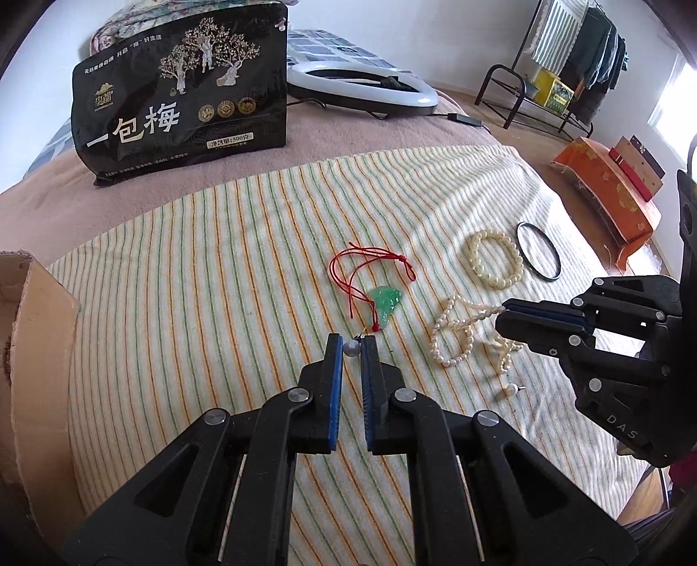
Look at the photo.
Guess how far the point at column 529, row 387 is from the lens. 15.0cm
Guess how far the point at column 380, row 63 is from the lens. 58.0cm
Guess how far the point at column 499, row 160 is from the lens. 30.7cm
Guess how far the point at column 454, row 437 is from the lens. 6.4cm
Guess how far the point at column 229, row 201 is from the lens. 19.3cm
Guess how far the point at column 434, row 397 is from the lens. 14.1cm
